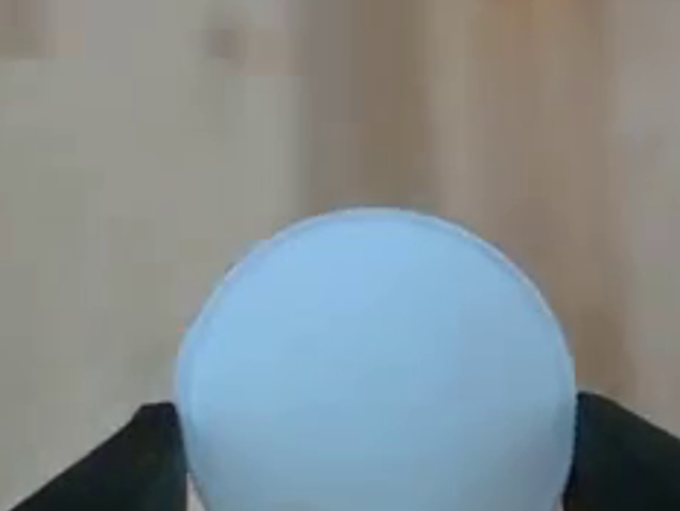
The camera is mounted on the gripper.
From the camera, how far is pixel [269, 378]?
10 cm
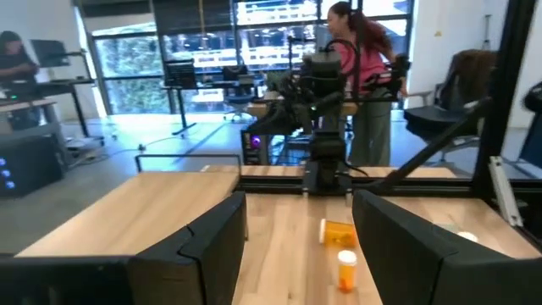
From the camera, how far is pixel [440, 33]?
396 cm
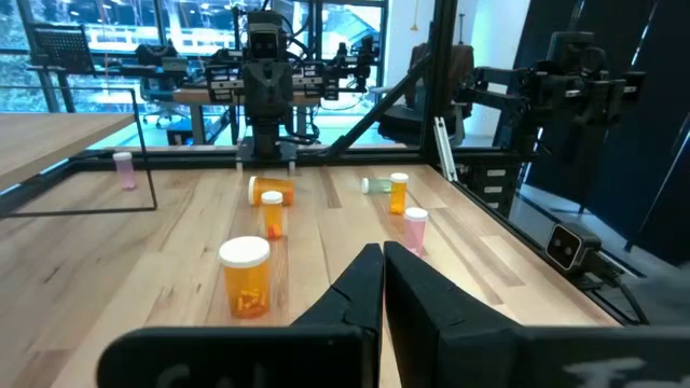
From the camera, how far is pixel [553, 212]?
277 cm
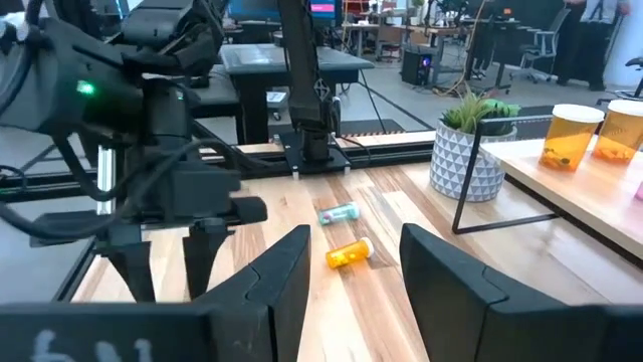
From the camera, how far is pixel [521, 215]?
56 cm
